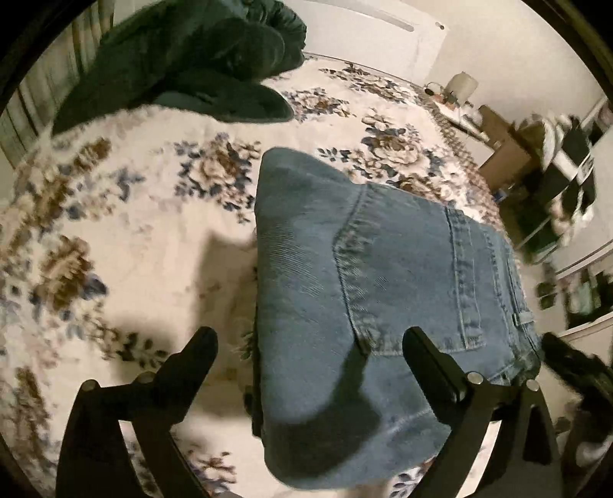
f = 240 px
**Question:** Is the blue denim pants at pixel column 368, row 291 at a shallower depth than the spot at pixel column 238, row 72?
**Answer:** Yes.

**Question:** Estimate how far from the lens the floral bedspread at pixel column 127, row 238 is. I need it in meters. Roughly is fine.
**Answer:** Around 0.31 meters.

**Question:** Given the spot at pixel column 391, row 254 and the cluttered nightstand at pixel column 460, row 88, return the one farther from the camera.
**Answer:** The cluttered nightstand at pixel column 460, row 88.

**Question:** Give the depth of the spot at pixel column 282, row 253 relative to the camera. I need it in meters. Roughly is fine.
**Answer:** Around 0.13 meters.

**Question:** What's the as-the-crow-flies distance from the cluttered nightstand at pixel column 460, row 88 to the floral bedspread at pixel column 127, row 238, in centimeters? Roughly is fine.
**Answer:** Around 177 centimeters.

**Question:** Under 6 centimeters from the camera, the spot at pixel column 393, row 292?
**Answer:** No.

